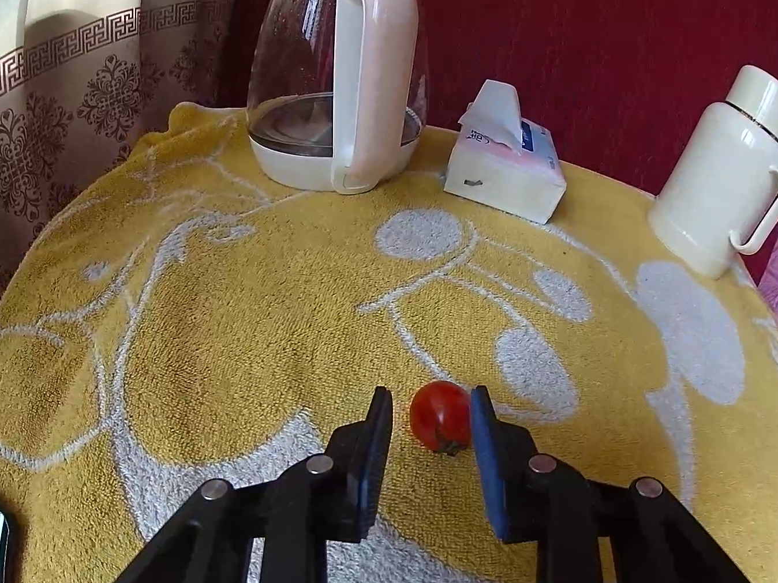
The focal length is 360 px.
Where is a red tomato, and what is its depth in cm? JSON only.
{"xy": [438, 413], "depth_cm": 13.0}
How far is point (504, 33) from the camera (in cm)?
59.8
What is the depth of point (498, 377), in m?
0.169
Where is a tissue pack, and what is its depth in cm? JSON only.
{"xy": [502, 164], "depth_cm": 25.1}
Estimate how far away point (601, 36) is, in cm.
57.5
